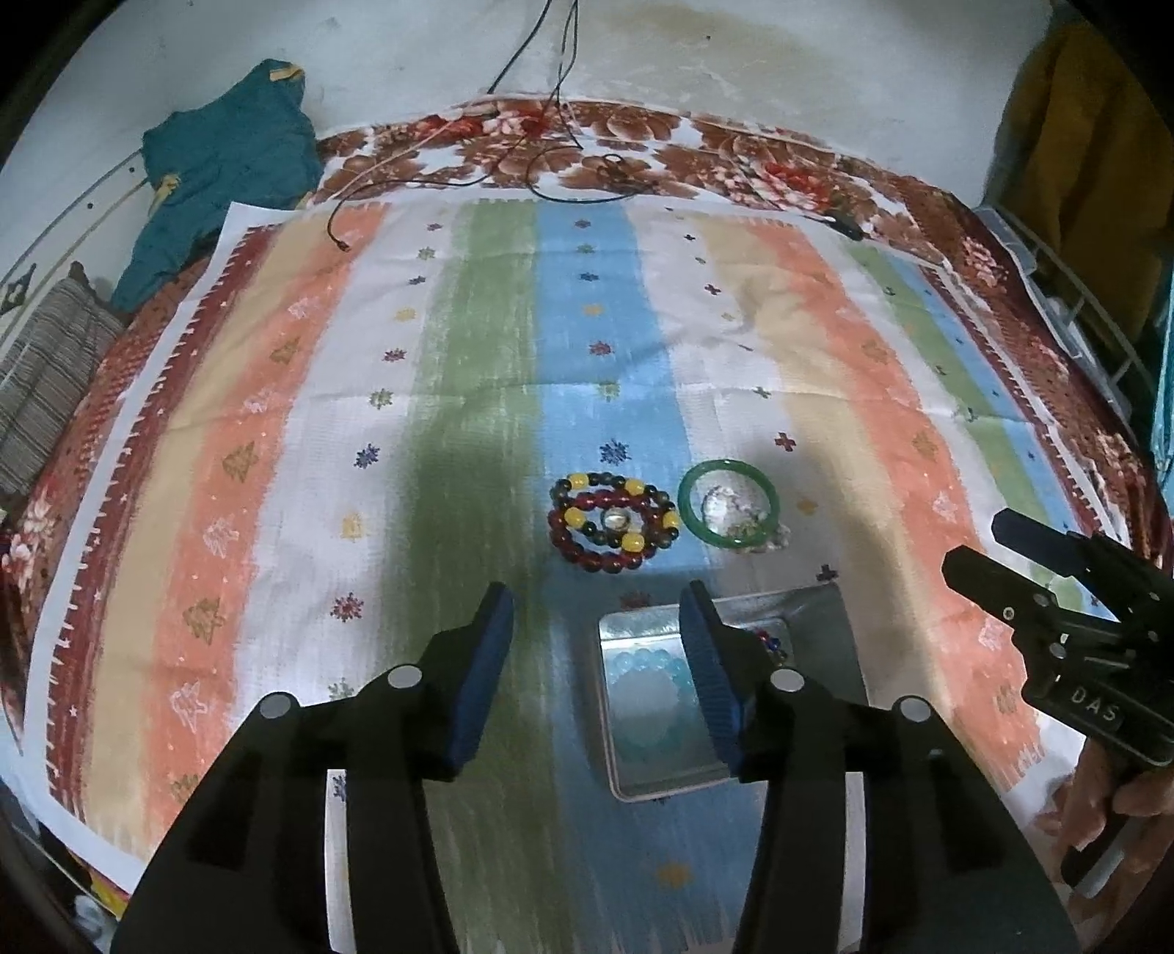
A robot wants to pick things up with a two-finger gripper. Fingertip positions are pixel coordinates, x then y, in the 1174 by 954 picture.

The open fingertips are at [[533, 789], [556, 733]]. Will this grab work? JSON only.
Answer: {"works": false, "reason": "misses"}

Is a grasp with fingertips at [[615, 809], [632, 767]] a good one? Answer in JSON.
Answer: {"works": true}

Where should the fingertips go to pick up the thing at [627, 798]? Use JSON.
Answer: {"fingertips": [[619, 821], [654, 760]]}

